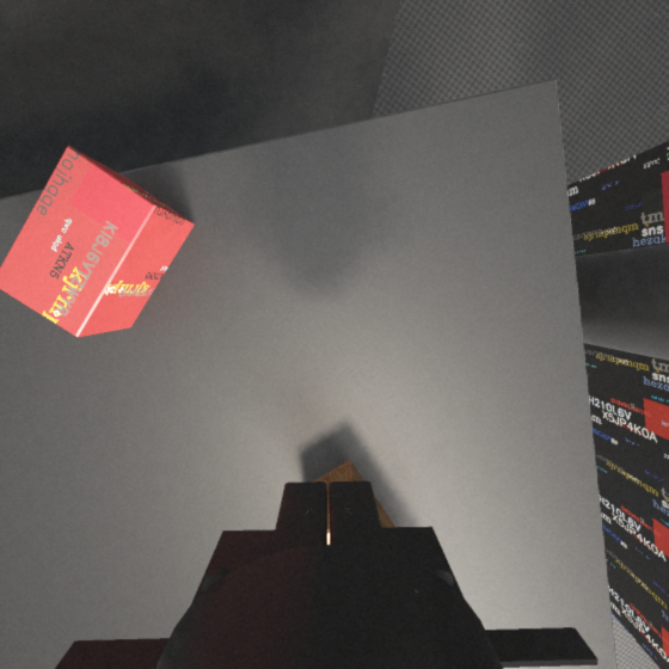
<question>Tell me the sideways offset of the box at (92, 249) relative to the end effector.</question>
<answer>4.4 in left, approximately.</answer>
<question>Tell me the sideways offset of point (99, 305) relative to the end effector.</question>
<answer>4.5 in left, approximately.</answer>
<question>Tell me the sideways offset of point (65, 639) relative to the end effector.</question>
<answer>7.5 in left, approximately.</answer>
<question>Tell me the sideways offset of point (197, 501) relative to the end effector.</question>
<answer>3.5 in left, approximately.</answer>
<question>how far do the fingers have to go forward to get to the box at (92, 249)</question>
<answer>2.5 in.</answer>
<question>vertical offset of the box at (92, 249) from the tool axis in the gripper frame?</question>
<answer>3.3 in up in the tool frame.</answer>
